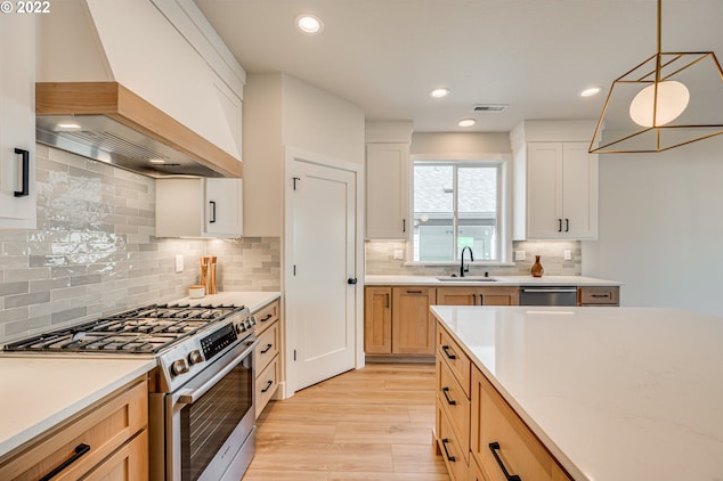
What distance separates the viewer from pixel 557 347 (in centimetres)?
117

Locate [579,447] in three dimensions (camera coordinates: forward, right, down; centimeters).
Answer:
(60, 42, 39)

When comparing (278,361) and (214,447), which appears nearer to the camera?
(214,447)

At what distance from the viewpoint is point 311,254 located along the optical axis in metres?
2.79

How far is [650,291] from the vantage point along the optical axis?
3780 mm

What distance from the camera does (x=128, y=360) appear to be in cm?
109

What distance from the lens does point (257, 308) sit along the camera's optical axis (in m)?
2.08

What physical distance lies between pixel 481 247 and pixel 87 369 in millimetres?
3864

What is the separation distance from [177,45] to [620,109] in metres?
4.00

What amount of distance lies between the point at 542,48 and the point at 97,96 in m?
2.64

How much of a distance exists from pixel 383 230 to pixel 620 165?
2.97m

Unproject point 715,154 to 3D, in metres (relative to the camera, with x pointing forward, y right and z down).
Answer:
(3.72, 4.19, -1.02)

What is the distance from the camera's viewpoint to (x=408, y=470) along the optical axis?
180 centimetres

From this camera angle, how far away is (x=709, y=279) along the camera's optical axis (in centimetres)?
373

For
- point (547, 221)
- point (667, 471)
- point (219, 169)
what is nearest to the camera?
point (667, 471)

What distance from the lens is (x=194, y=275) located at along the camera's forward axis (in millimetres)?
2511

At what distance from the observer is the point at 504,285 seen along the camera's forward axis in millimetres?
3266

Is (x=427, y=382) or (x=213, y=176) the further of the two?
(x=427, y=382)

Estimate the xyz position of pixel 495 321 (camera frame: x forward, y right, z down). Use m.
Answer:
(1.56, 0.66, 0.40)

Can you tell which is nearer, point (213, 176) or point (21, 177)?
point (21, 177)

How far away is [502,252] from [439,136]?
1659 millimetres

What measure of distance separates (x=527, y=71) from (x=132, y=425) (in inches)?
129

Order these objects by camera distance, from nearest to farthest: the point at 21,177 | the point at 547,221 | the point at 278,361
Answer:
1. the point at 21,177
2. the point at 278,361
3. the point at 547,221
